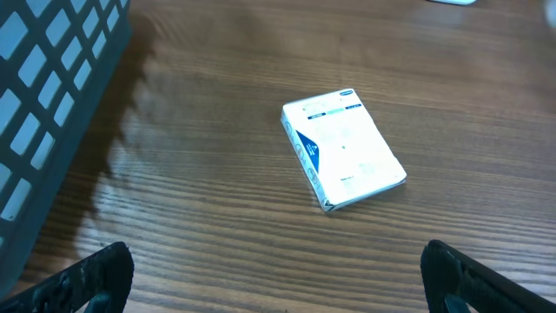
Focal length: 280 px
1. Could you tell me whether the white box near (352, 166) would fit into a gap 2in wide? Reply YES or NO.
NO.
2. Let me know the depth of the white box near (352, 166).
The camera is 24.9cm from the white box near (352, 166).
